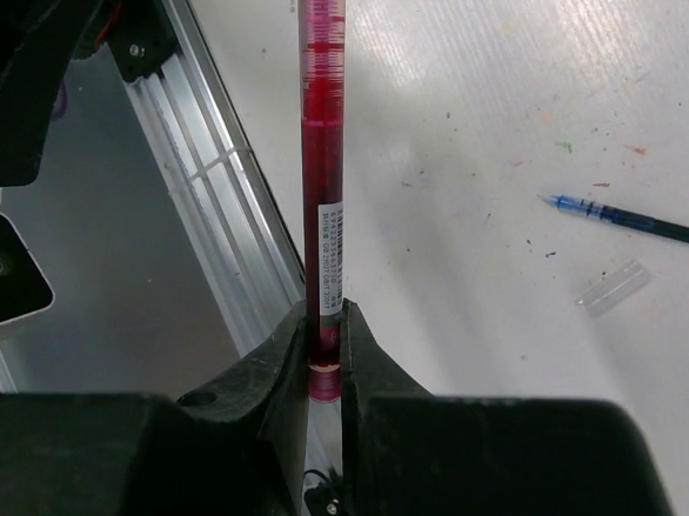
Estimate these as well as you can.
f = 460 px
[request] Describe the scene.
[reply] A dark gripper holds a translucent red pen with a white barcode label above a white surface. A blue-tipped pen and a small clear plastic piece lie on the surface to the right, among scattered colored specks. A metal rail and some dark equipment are on the left.
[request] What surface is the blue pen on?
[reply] A white surface with colored specks
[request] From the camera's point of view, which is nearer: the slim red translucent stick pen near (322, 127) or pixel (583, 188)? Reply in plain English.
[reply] I'd say the slim red translucent stick pen near (322, 127).
